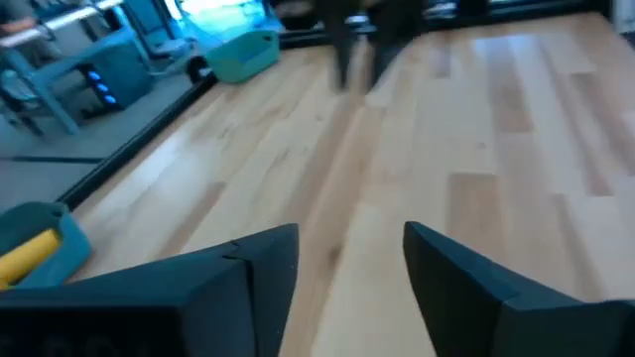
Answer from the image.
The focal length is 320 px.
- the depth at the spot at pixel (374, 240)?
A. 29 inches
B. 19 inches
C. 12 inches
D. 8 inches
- C
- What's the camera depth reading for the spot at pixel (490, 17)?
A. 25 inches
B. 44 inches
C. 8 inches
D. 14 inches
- A
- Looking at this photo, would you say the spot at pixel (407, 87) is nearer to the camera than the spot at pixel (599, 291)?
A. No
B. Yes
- A
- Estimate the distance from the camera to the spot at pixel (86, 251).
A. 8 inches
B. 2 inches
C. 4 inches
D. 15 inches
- D
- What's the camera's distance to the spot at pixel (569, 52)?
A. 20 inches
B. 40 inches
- A
